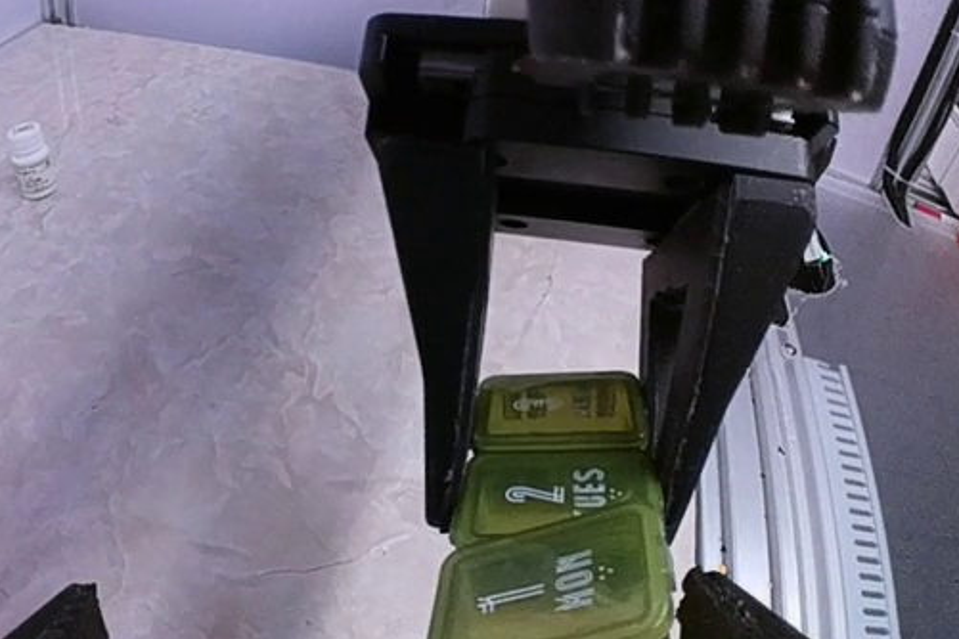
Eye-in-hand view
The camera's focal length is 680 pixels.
Prompt: If this photo were rotated 180 degrees, which would then sit nearer the top edge, the small white bottle at pixel (31, 159) or the slotted metal rail at pixel (814, 460)?
Response: the slotted metal rail

Prompt: To narrow the gap between the small white bottle at pixel (31, 159) and the slotted metal rail at pixel (814, 460) by nudging only the slotted metal rail at pixel (814, 460), which side of the slotted metal rail at pixel (814, 460) do you touch, left or right, in the camera's view?
Response: right

Prompt: Does a leftward nudge carry the slotted metal rail at pixel (814, 460) away from the centre or toward the centre of the image?
Response: toward the centre

Prompt: Were the small white bottle at pixel (31, 159) exchanged with an item placed at the very middle of the picture, in which direction, right or left, would the small white bottle at pixel (31, 159) be carried?
Response: right

